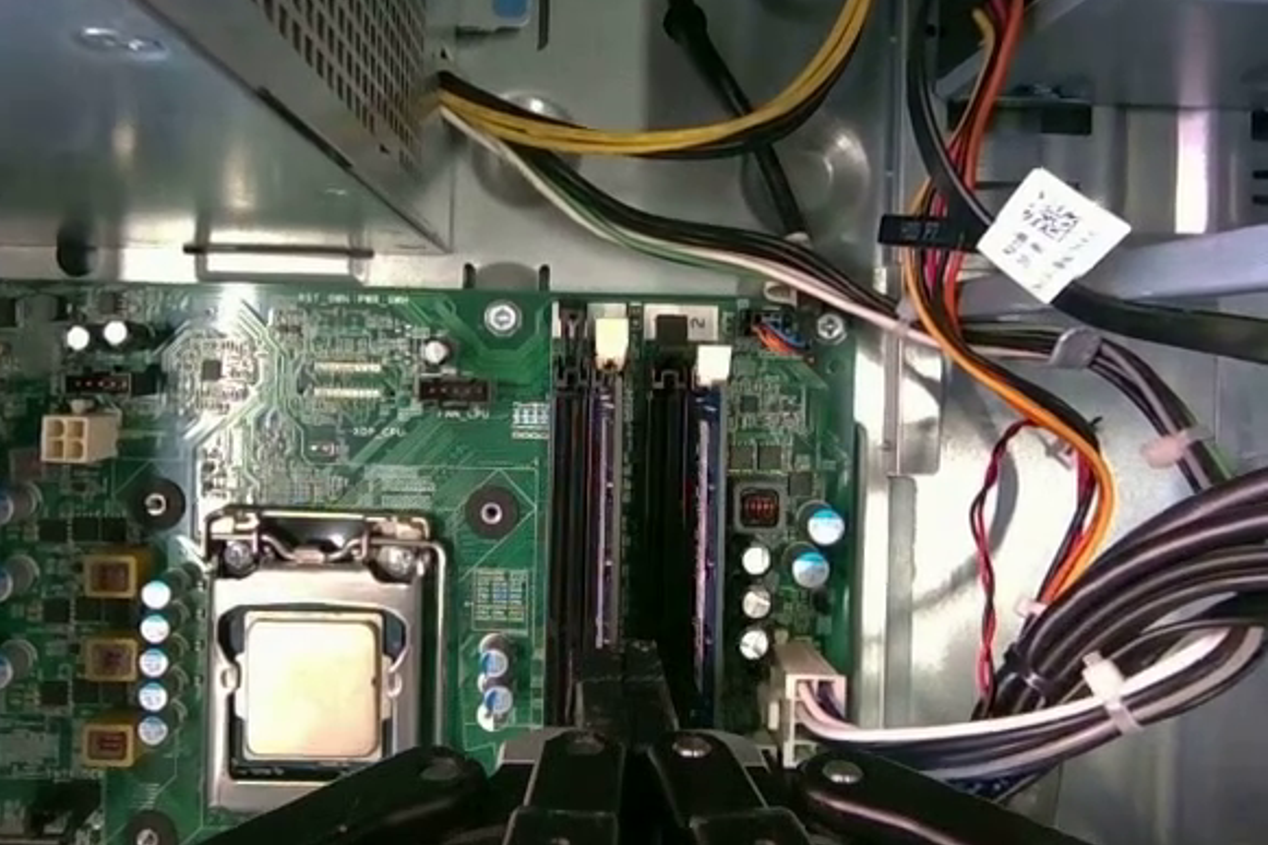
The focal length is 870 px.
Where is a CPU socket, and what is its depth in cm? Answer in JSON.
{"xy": [319, 632], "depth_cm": 18.6}
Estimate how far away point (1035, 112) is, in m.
0.196
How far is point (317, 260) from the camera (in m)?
0.197
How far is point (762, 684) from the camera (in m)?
0.180
